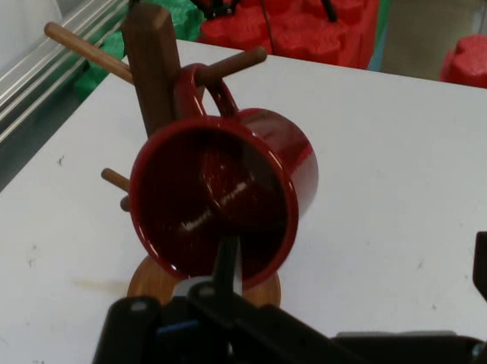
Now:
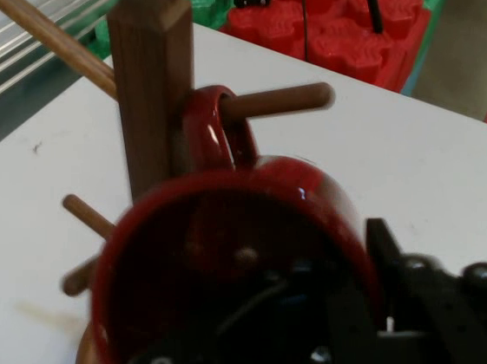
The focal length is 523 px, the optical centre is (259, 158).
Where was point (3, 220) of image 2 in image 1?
[45, 220]
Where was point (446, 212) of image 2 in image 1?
[404, 156]
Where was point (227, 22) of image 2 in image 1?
[201, 33]
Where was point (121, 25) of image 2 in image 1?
[131, 32]
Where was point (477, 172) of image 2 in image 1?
[426, 120]
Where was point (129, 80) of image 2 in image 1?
[140, 66]
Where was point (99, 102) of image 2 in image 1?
[104, 117]
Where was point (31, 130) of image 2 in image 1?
[52, 148]
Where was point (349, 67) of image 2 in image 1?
[312, 54]
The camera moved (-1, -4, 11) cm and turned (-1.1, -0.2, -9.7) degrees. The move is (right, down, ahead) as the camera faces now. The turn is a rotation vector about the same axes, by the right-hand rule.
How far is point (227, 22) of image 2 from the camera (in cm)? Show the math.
Same point in image 1: (201, 33)
Lens distortion: small
With the camera's turn undone = (201, 33) rotated by (1.1, 0.2, 9.7) degrees = (225, 15)
Shift in y = 15 - 22 = -7 px, too small to triangulate
Estimated depth ~ 86.8 cm
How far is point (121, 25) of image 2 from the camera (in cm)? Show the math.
Same point in image 1: (131, 32)
Lens distortion: small
With the camera's turn undone = (131, 32) rotated by (1.1, 0.2, 9.7) degrees = (156, 2)
Shift in x = 156 - 121 = 35 px
Pixels from centre = 156 - 259 = -103 px
Depth = (focal length * move right - pixels from centre * move ahead) / shift = (523 * (-1) - (-103) * 11) / 35 = (-523 - (-1133)) / 35 = 610 / 35 = 17.4 cm
